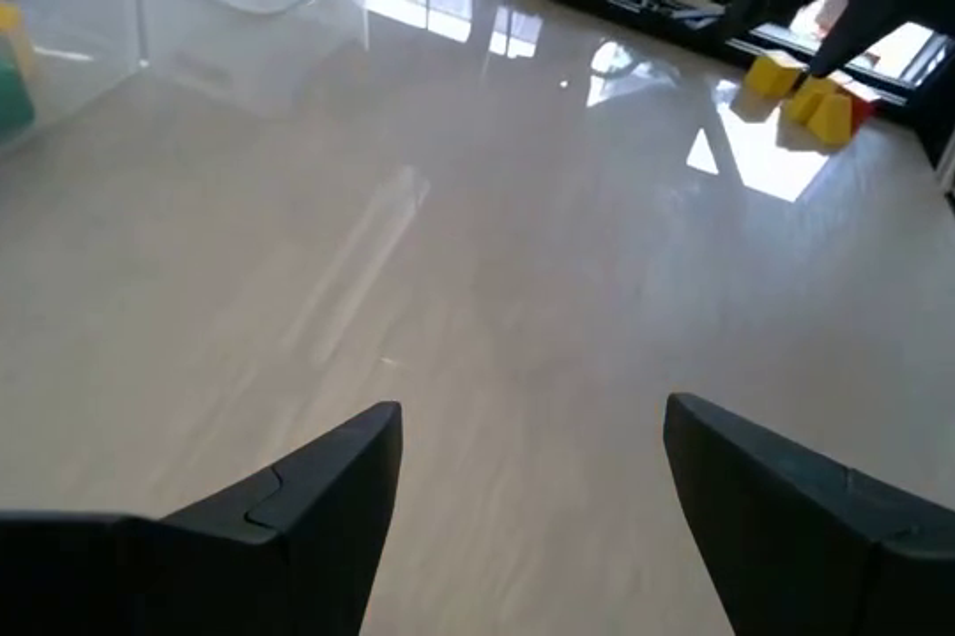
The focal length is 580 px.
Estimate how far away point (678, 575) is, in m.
0.223
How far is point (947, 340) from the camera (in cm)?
35.4
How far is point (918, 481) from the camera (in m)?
0.278
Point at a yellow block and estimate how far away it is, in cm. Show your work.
Pixel: (777, 69)
Edges: (761, 94), (784, 54)
Span in the image = √((784 − 761)² + (94 − 54)²) = 46 px
True span ≈ 4.3 cm
Depth = focal length × true span ÷ span in the image = 580 × 4.3 ÷ 46 = 54.2 cm
